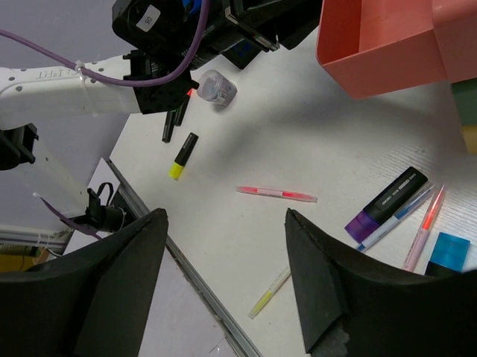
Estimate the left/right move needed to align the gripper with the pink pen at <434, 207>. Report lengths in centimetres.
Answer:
right by 21.4
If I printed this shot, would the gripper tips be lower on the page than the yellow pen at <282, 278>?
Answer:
no
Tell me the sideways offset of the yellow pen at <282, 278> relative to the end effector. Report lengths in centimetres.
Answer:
right by 6.6
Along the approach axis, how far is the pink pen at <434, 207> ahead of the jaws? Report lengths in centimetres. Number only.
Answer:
9.3
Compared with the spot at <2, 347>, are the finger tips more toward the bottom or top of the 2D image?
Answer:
top
